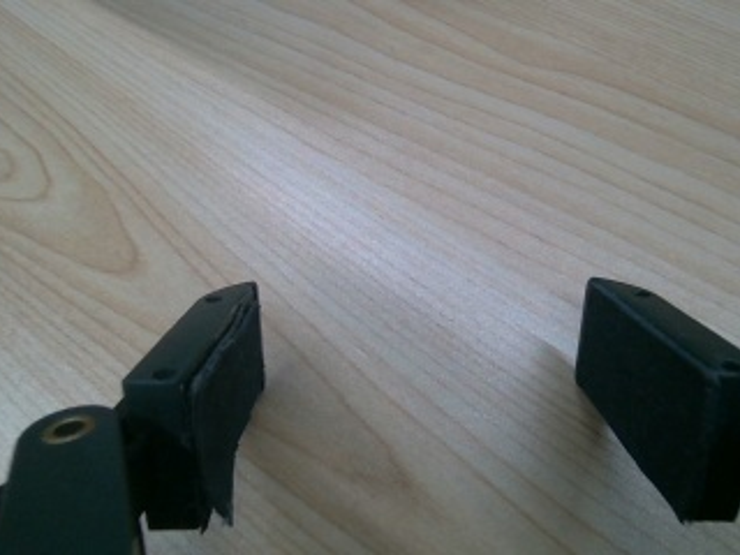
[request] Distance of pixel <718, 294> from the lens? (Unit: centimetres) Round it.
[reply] 12 cm
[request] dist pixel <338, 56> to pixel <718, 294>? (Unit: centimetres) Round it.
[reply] 13 cm
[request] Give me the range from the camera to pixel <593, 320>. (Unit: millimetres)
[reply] 87 mm
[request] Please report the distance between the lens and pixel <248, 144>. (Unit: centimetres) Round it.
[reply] 14 cm
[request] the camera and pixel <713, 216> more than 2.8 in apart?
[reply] yes
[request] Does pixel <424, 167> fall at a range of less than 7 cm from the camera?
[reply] no
